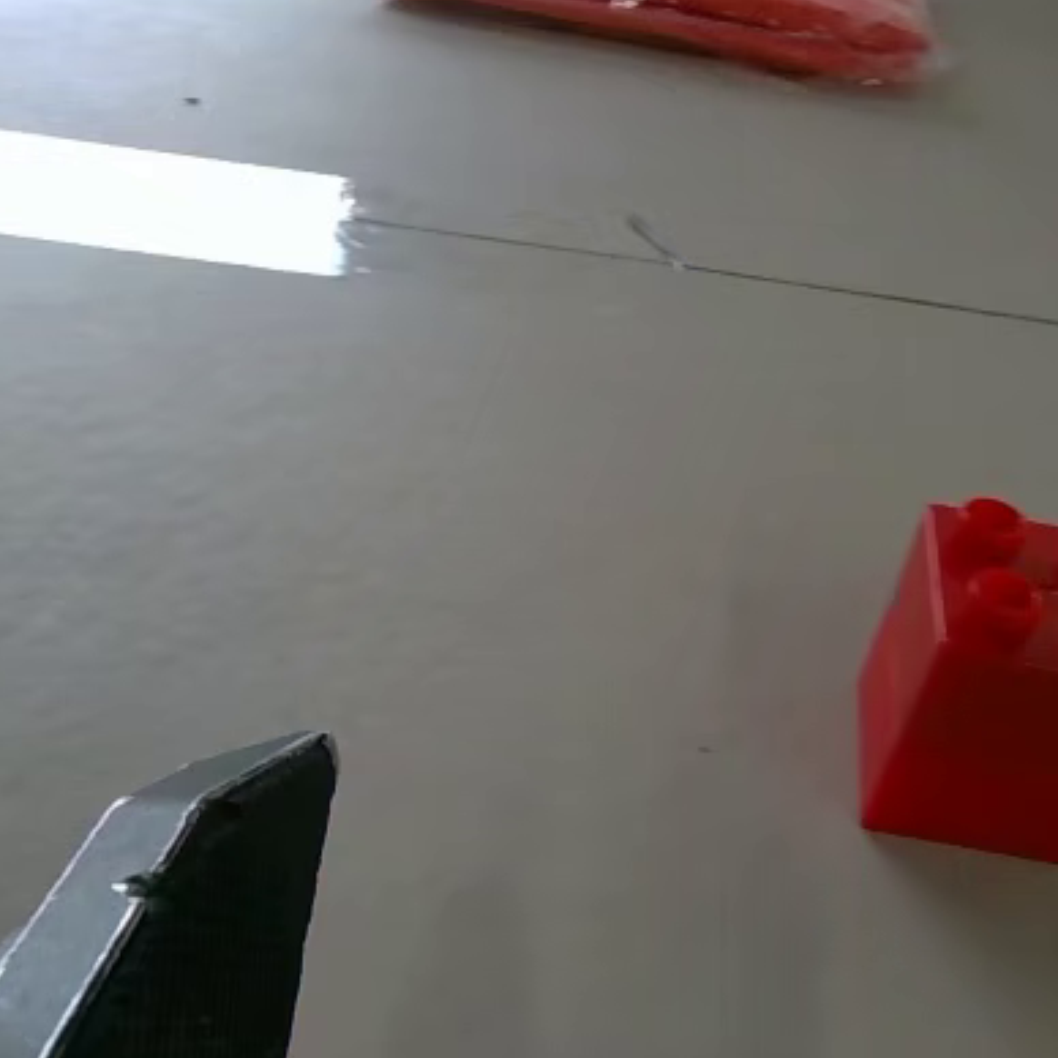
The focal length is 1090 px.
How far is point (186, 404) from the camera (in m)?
0.190
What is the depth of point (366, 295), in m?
0.227
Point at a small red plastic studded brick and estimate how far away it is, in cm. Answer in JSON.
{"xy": [1023, 636], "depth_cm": 13.4}
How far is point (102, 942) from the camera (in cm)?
6.3
